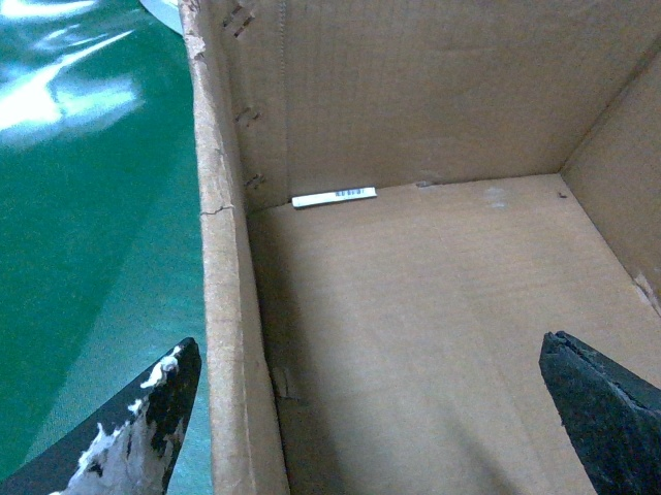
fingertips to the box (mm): 276
